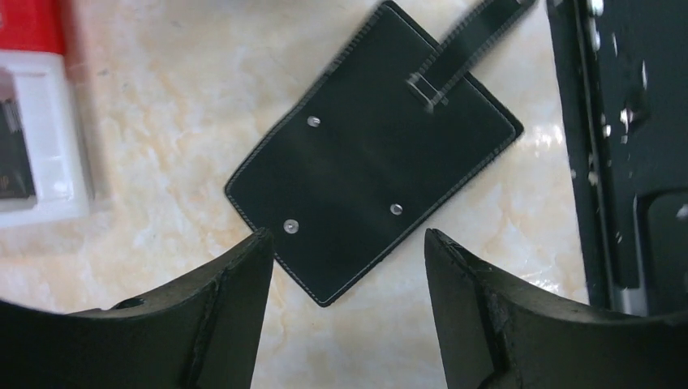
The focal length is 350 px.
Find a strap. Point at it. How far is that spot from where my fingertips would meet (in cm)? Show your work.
Where the fingertips would meet: at (349, 240), depth ~ 14.9 cm
Strap: at (476, 32), depth ~ 17.3 cm
Forward = object depth - fingertip depth = 17.3 - 14.9 = 2.4 cm
Right of the fingertips ~ 6.3 cm
Down from the fingertips ~ -10.0 cm
Straight-line distance = sqrt(forward**2 + right**2 + down**2) = sqrt(2.4**2 + 6.3**2 + (-10.0)**2) = 12.1 cm
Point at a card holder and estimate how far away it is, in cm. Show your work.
Position in the image: (395, 129)
Edges: (337, 56), (458, 188)
Apparent size = sqrt((458 - 337)**2 + (188 - 56)**2) = 179 px
Physical size ~ 10.3 cm
Depth = focal length * physical size / apparent size = 350 * 10.3 / 179 = 20.1 cm
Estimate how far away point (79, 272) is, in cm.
31.3
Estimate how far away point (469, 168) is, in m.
0.189
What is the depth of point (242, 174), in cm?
22.7
